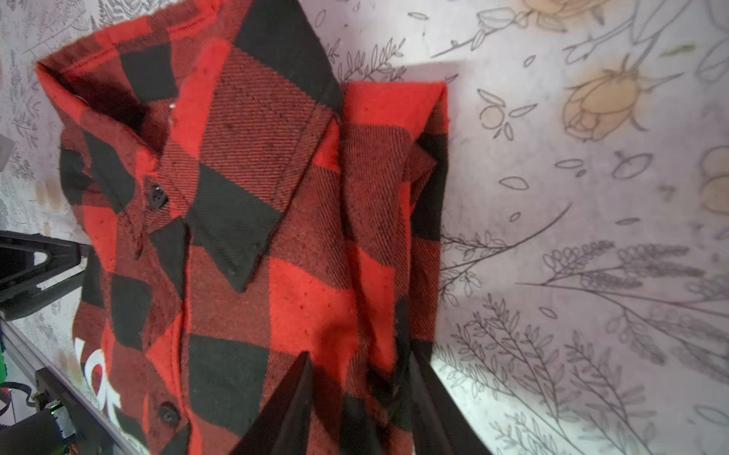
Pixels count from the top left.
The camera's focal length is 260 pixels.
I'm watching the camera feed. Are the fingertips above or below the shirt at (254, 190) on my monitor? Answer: Below.
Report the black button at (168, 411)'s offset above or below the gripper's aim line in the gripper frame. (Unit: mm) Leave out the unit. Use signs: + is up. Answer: -46
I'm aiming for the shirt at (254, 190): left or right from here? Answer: left
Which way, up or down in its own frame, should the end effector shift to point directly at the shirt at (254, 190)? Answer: up
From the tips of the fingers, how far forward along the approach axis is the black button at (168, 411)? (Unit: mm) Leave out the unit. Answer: 11
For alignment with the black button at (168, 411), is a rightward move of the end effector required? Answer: Nope.
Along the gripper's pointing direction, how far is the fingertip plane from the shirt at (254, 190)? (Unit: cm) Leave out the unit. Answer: 2.0
